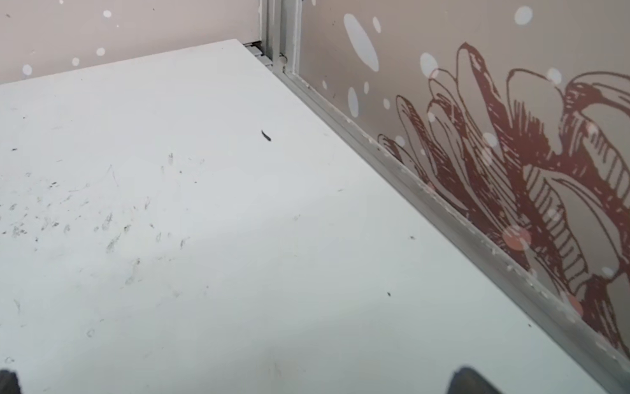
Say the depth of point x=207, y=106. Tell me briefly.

Depth: 38.3 centimetres.

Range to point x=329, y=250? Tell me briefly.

27.6 centimetres from the camera.

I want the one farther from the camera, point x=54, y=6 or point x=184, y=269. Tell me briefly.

Probably point x=54, y=6.

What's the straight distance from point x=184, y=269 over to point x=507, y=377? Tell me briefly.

My estimate is 17.1 centimetres.

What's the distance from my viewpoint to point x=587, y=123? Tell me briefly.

26.8 centimetres from the camera.

